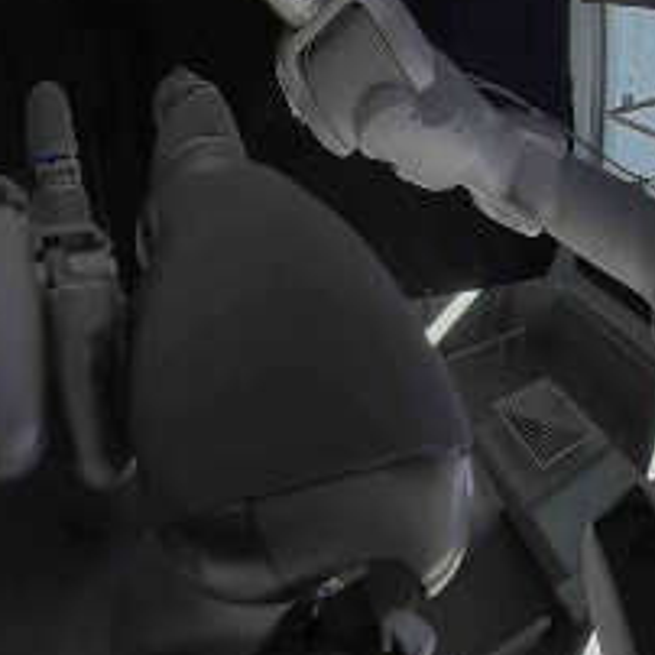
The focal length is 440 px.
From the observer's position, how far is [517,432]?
9.120 feet

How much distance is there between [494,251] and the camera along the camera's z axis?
60.59 inches

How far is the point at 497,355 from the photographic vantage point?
298.9 cm

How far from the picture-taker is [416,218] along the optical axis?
1341 millimetres

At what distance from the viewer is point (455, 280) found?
1.563 meters

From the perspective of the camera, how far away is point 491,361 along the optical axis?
2.960 metres

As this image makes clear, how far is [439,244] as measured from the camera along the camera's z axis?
4.714 ft

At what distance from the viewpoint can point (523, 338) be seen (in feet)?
10.047
